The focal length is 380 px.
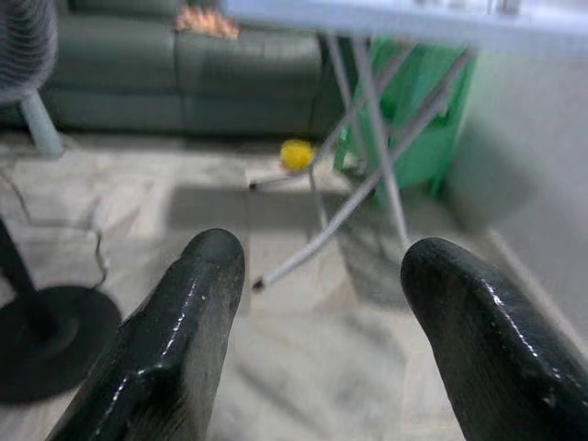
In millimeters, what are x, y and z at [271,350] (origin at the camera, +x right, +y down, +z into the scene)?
(-61, 301, 872)

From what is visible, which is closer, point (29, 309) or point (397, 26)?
point (397, 26)

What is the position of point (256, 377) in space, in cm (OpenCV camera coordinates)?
(-9.0, 34.3, 82.2)

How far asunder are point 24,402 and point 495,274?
0.953 meters

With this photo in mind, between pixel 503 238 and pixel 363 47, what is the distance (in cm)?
79.0

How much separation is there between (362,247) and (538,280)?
1.620ft

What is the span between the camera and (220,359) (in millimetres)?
83

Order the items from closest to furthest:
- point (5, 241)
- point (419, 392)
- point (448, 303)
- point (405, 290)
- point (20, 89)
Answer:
point (448, 303), point (405, 290), point (20, 89), point (5, 241), point (419, 392)

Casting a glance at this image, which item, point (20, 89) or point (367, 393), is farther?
point (367, 393)

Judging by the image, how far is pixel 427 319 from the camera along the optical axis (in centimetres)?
9.0

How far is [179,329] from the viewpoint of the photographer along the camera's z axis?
0.061m

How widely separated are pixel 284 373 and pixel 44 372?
50.2 cm

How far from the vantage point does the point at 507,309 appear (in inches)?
2.57

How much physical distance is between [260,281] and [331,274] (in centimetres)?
21.4

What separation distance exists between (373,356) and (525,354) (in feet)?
2.955

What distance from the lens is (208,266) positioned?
77 millimetres

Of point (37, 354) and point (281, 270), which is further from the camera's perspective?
point (281, 270)

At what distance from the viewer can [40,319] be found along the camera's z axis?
797mm

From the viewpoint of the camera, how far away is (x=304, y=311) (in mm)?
963

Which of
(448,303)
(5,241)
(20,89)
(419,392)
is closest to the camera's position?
(448,303)

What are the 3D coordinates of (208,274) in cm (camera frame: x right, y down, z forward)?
(-1.8, 1.1, 7.5)

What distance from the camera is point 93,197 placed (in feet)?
3.979

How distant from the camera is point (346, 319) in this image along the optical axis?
963 mm
